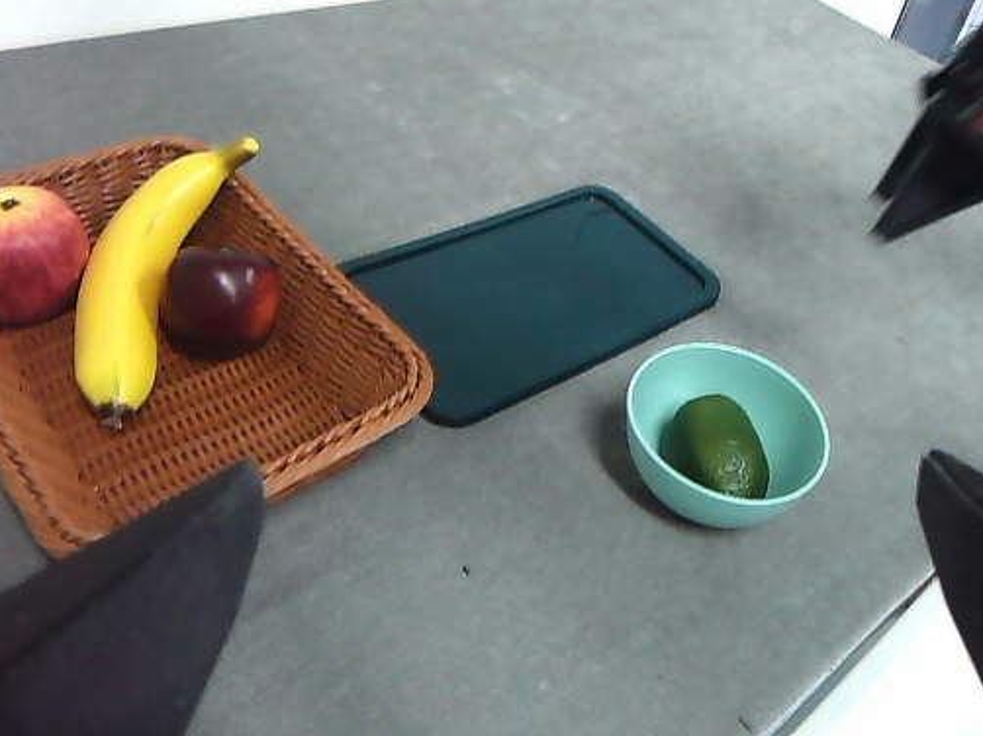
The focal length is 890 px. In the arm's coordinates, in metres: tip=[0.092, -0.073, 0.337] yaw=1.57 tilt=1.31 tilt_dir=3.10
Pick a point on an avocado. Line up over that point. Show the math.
Avocado: pixel (717, 449)
Where the gripper would land: below the picture
Error right in the picture: about 0.115 m
Error up in the picture: about 0.272 m
Picture right, in the arm's axes = (cos(yaw), sin(yaw)) = (cos(1.57), sin(1.57)) = (0.001, 1.000)
Picture up, in the arm's axes = (-sin(yaw), cos(yaw)) = (-1.000, 0.001)
Move = error right * picture right + error up * picture up = 0.115 * (0.001, 1.000) + 0.272 * (-1.000, 0.001) = (-0.272, 0.115) m
New position = tip + move = (0.092, -0.073) + (-0.272, 0.115) = (-0.180, 0.042) m
Distance to move = sqrt((-0.272)^2 + 0.115^2) = 0.295 m
Lined up before the move (within 0.02 m)? 0.295 >= 0.02, so no
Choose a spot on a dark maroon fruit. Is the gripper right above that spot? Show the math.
Dark maroon fruit: pixel (220, 298)
Where the gripper would land: below the picture
Error right in the picture: about -0.174 m
Error up in the picture: about 0.314 m
Picture right, in the arm's axes = (cos(yaw), sin(yaw)) = (cos(1.57), sin(1.57)) = (0.001, 1.000)
Picture up, in the arm's axes = (-sin(yaw), cos(yaw)) = (-1.000, 0.001)
Move = error right * picture right + error up * picture up = -0.174 * (0.001, 1.000) + 0.314 * (-1.000, 0.001) = (-0.314, -0.174) m
New position = tip + move = (0.092, -0.073) + (-0.314, -0.174) = (-0.222, -0.247) m
Distance to move = sqrt((-0.314)^2 + (-0.174)^2) = 0.359 m
Lined up (within 0.02 m)? 0.359 >= 0.02, so no
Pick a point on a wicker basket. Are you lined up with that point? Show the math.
Wicker basket: pixel (327, 386)
Where the gripper would land: below the picture
Error right in the picture: about -0.113 m
Error up in the picture: about 0.304 m
Picture right, in the arm's axes = (cos(yaw), sin(yaw)) = (cos(1.57), sin(1.57)) = (0.001, 1.000)
Picture up, in the arm's axes = (-sin(yaw), cos(yaw)) = (-1.000, 0.001)
Move = error right * picture right + error up * picture up = -0.113 * (0.001, 1.000) + 0.304 * (-1.000, 0.001) = (-0.304, -0.113) m
New position = tip + move = (0.092, -0.073) + (-0.304, -0.113) = (-0.212, -0.186) m
Distance to move = sqrt((-0.304)^2 + (-0.113)^2) = 0.324 m
Lined up (within 0.02 m)? 0.324 >= 0.02, so no
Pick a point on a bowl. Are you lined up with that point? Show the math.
Bowl: pixel (790, 406)
Where the gripper would land: below the picture
Error right in the picture: about 0.167 m
Error up in the picture: about 0.316 m
Picture right, in the arm's axes = (cos(yaw), sin(yaw)) = (cos(1.57), sin(1.57)) = (0.001, 1.000)
Picture up, in the arm's axes = (-sin(yaw), cos(yaw)) = (-1.000, 0.001)
Move = error right * picture right + error up * picture up = 0.167 * (0.001, 1.000) + 0.316 * (-1.000, 0.001) = (-0.316, 0.167) m
New position = tip + move = (0.092, -0.073) + (-0.316, 0.167) = (-0.224, 0.094) m
Distance to move = sqrt((-0.316)^2 + 0.167^2) = 0.357 m
Lined up (within 0.02 m)? 0.357 >= 0.02, so no
